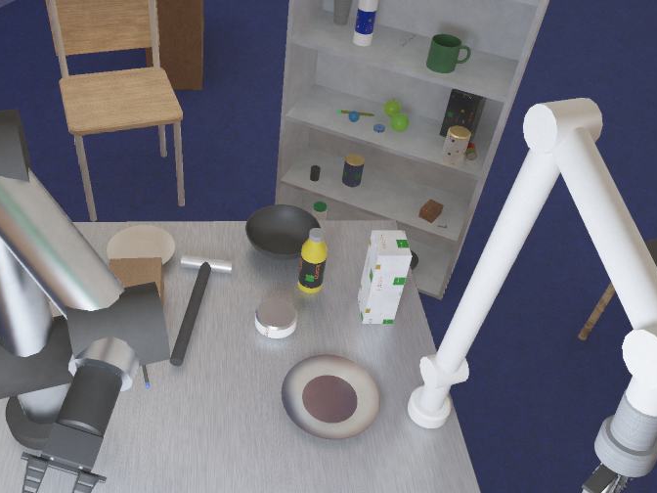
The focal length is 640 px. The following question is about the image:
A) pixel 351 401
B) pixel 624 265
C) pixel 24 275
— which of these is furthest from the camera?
pixel 351 401

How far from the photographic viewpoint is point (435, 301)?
8.348 ft

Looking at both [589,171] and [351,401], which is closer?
[589,171]

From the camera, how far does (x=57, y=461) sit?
0.72 metres

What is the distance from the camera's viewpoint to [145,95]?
100.73 inches

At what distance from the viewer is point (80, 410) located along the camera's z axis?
2.423 ft

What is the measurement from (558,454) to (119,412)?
1.54 metres

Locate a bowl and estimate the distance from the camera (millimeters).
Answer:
(280, 231), 1495 millimeters

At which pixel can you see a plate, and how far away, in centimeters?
(330, 397), 118.3 centimeters

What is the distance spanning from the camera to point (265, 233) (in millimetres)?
1481

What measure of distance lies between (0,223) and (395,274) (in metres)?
0.71

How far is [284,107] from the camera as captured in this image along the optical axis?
2.27m

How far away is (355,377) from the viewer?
1.22m

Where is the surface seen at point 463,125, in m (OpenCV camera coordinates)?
(0.462, -0.414, 2.226)

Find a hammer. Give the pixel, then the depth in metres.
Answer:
(196, 299), 1.287 metres

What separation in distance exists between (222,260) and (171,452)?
44.3 cm

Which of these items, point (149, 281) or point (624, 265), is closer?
point (624, 265)

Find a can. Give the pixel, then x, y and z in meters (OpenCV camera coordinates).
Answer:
(276, 318), at (-0.104, 0.143, 1.264)

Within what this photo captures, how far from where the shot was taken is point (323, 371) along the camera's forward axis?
1220 mm

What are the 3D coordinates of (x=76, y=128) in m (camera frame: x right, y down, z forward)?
(-0.944, -0.442, 2.343)

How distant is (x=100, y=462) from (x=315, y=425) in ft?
1.21
